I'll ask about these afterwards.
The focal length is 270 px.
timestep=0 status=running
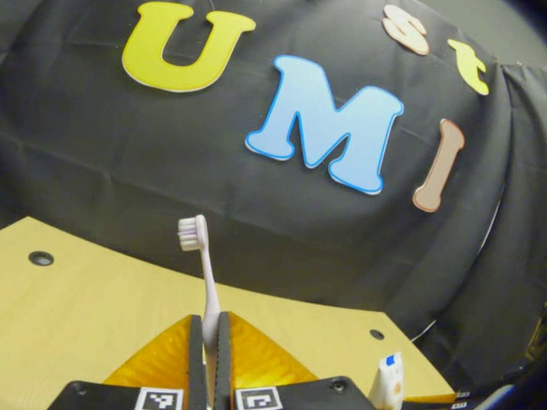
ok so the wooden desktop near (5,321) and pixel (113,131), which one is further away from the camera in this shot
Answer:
Pixel (113,131) is farther.
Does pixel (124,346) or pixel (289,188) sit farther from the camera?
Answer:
Pixel (289,188), I'd say.
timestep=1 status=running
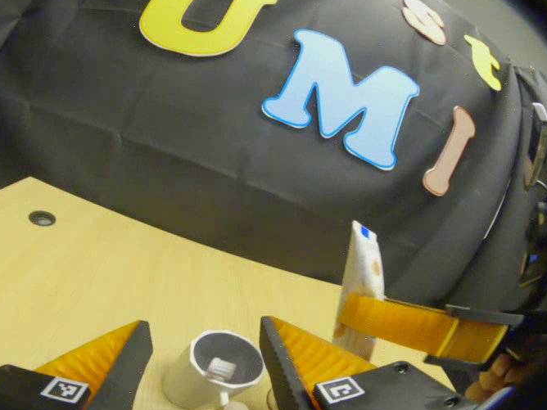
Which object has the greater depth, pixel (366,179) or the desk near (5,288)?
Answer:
I think pixel (366,179).
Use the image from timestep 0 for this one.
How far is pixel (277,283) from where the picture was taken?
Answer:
It's about 0.731m away.
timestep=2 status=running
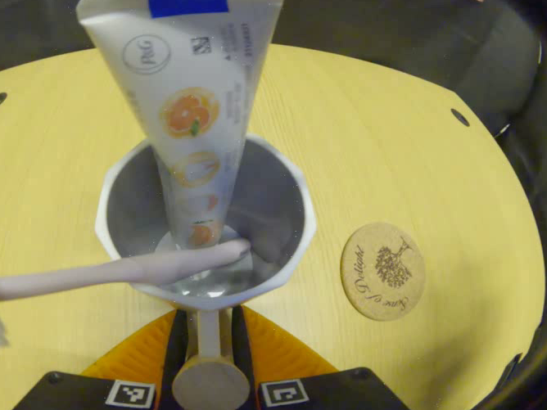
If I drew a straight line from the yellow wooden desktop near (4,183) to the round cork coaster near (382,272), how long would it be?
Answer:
Around 0.388m, point to point.
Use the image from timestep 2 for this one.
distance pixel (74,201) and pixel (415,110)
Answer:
Approximately 0.535m.
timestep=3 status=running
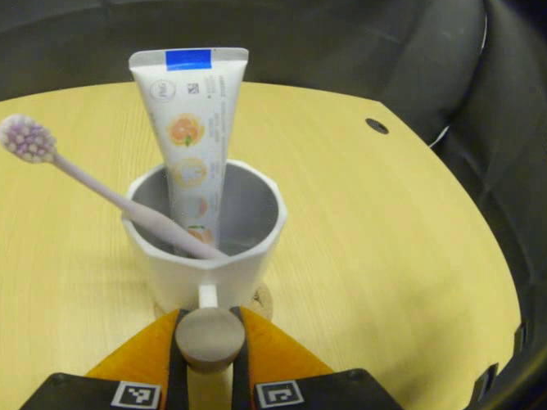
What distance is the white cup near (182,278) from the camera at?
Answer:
That's 0.116m.
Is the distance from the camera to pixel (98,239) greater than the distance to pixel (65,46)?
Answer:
No.
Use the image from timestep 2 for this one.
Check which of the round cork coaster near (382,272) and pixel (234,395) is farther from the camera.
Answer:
Looks like the round cork coaster near (382,272).
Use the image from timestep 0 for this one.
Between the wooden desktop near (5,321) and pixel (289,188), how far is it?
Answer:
They're about 0.684m apart.
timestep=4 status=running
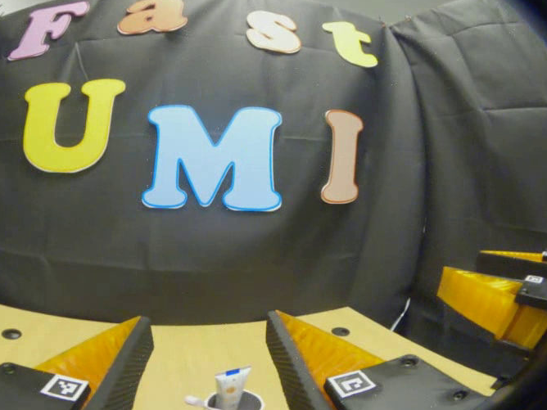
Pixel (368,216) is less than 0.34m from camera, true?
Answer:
No.
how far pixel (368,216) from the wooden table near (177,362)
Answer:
That's roughly 0.637m.
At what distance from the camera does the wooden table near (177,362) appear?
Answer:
The depth is 0.382m.
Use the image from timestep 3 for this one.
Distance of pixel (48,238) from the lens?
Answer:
Maybe 0.175m.
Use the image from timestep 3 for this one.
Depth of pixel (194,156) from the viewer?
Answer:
The depth is 0.112m.
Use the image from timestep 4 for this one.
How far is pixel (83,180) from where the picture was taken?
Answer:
That's 0.446m.
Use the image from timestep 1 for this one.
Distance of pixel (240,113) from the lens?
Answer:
It's about 0.569m away.
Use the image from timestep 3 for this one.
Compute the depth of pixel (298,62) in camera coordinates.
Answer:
It's roughly 0.478m from the lens.
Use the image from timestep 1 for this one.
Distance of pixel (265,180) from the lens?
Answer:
Somewhere near 0.637m.
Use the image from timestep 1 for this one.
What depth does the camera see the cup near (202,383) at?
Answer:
The cup near (202,383) sits about 0.192m away.
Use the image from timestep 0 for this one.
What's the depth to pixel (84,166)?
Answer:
It's about 0.524m away.
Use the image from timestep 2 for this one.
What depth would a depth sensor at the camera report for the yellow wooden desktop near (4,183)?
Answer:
It's 0.156m away.
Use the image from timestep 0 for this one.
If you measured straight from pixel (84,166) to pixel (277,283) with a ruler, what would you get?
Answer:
Roughly 0.646m.
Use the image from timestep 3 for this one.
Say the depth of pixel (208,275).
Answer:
The camera is 0.117m from pixel (208,275).
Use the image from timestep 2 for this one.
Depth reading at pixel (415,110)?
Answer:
0.407m or so.
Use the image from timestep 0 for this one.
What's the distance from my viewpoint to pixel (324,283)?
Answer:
I'd estimate 0.775m.
